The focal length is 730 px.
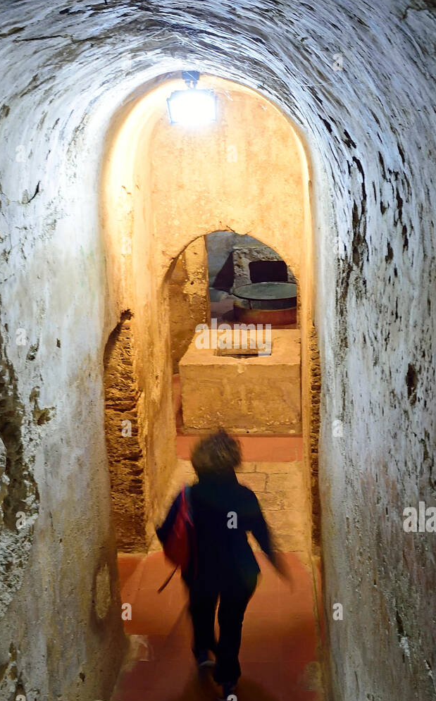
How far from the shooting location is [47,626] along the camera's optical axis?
3.47 meters

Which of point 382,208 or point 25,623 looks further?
point 25,623

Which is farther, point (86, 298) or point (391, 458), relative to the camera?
point (86, 298)

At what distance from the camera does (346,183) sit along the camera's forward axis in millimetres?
3304

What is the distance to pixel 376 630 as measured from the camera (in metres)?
2.60

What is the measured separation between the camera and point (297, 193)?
689 centimetres

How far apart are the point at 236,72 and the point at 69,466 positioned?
94.3 inches

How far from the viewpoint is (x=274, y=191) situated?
22.7 ft

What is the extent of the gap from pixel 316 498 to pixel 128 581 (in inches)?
68.0

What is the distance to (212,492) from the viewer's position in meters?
4.04

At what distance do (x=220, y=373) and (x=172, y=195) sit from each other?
247 cm

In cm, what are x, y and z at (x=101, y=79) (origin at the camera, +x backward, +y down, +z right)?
(-390, -142, -61)

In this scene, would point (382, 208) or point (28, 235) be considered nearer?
point (382, 208)

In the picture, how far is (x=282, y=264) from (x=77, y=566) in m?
12.5

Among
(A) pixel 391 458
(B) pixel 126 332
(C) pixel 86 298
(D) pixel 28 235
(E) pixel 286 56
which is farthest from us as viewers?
(B) pixel 126 332

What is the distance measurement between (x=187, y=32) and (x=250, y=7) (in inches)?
36.4

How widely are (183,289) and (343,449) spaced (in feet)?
24.0

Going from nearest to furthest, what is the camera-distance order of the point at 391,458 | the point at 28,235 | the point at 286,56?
1. the point at 391,458
2. the point at 286,56
3. the point at 28,235

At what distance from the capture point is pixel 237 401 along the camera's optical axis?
29.2 ft

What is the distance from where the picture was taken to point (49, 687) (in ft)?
11.4

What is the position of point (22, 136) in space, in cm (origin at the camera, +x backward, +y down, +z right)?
(-329, -95, -86)

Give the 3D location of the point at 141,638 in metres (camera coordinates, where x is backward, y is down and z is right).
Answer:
(-5.34, 2.12, -0.56)

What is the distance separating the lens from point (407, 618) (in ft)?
6.87
